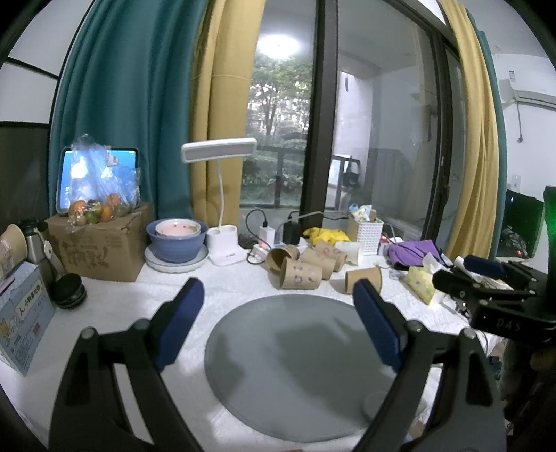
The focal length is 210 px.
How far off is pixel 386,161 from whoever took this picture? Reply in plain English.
The distance from the camera to pixel 386,161 is 83.1 cm.
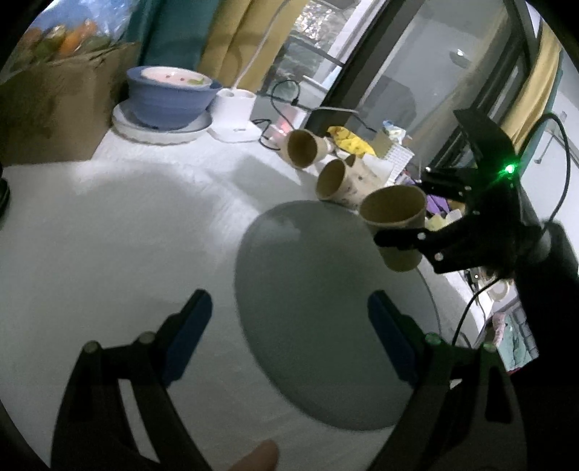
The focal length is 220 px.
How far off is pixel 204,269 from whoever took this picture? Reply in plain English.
The distance from the camera to pixel 204,269 is 17.5 cm.
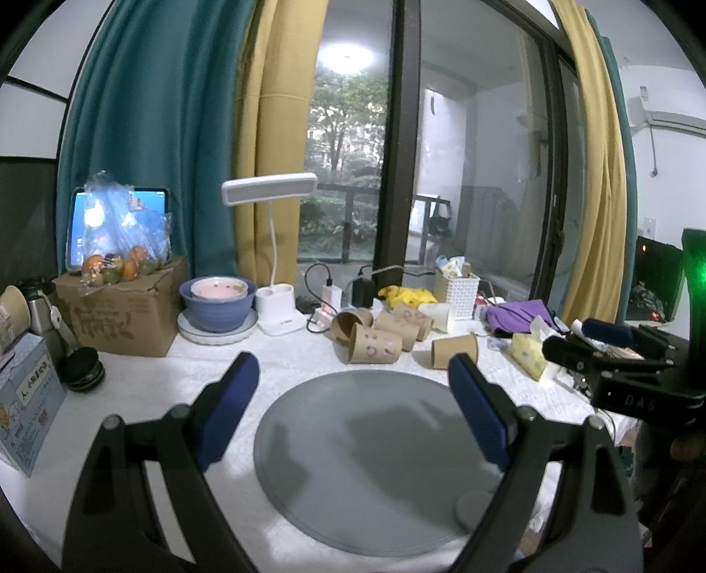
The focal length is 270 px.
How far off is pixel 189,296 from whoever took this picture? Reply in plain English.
The distance from the camera to pixel 189,296 is 44.6 cm.
